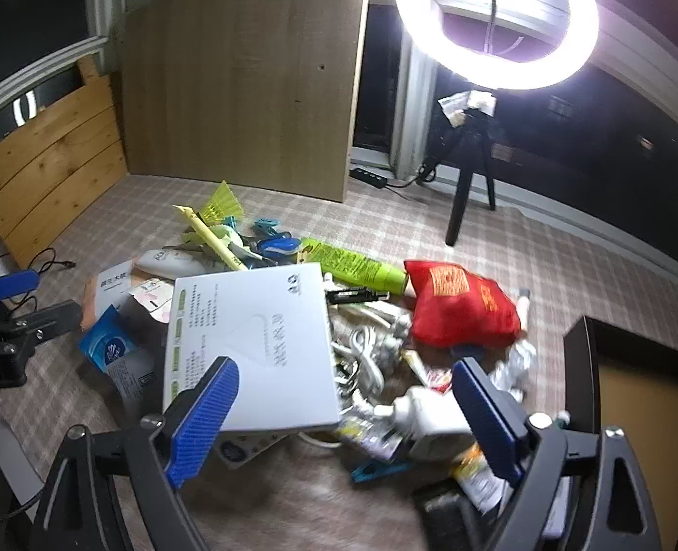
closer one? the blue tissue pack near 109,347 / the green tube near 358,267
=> the blue tissue pack
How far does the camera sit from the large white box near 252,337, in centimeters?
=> 18.4 centimeters
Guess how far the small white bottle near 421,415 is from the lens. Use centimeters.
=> 19.1 centimeters
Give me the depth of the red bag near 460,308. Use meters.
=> 0.254 meters
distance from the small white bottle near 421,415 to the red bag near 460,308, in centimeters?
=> 10.7 centimeters
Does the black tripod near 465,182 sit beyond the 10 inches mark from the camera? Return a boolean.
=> true
